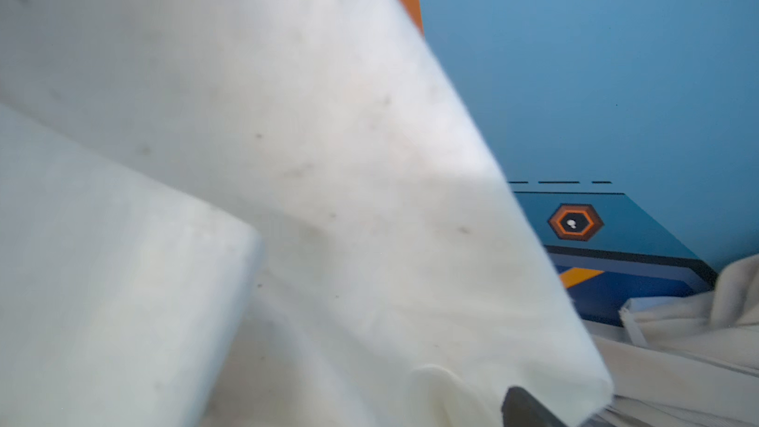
Q: For someone being photographed and looking back at this camera, is the grey garment at pixel [709, 377] on their left or right?
A: left
Q: Swinging the camera to the right, is the grey garment at pixel [709, 377] lost from view earlier or later than the middle of the current shot?
A: later
